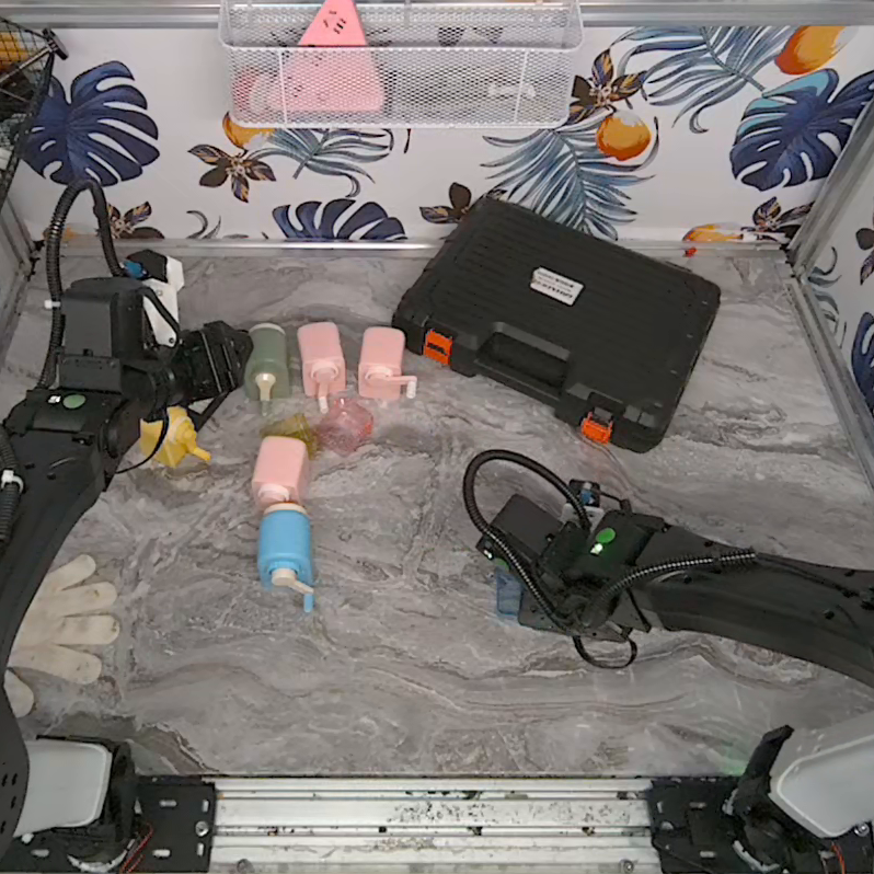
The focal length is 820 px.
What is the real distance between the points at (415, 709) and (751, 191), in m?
0.878
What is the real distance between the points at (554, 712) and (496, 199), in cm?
70.9
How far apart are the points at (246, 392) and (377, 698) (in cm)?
40.9
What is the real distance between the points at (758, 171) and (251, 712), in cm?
98.8
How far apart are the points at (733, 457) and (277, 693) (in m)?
0.618
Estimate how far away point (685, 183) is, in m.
1.197
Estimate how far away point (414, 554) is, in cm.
93.6
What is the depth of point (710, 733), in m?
0.819
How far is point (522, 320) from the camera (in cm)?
106.8
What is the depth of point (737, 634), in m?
0.547
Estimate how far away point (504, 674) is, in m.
0.854
